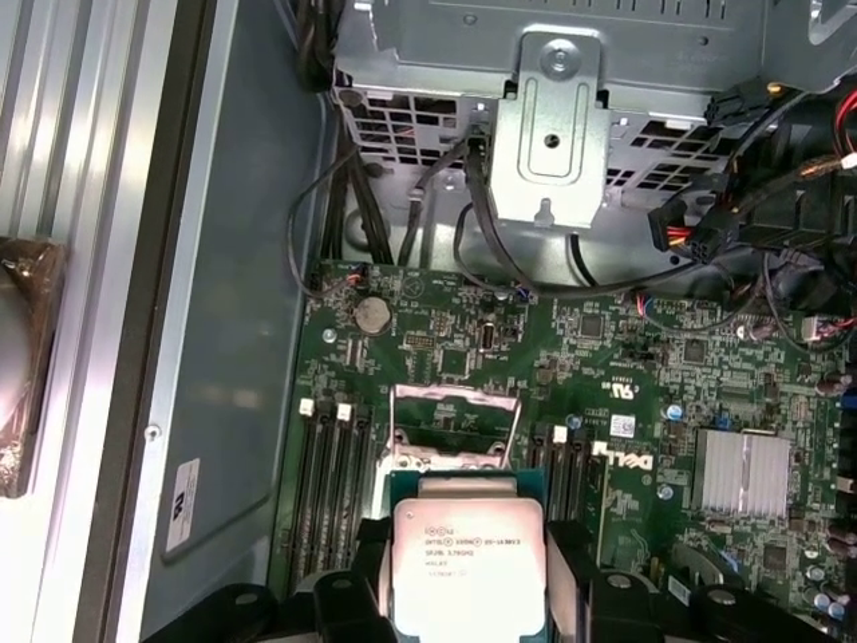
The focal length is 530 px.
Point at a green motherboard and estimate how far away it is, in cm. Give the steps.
Location: (632, 409)
Edge pixels: (289, 427), (836, 450)
Span in the image = sqrt((836 - 289)**2 + (450 - 427)**2) = 547 px
Physical span ~ 30.2 cm
Depth = focal length * physical span / span in the image = 530 * 30.2 / 547 = 29.3 cm
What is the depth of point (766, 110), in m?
0.21
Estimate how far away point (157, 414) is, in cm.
15.2
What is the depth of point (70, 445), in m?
0.33
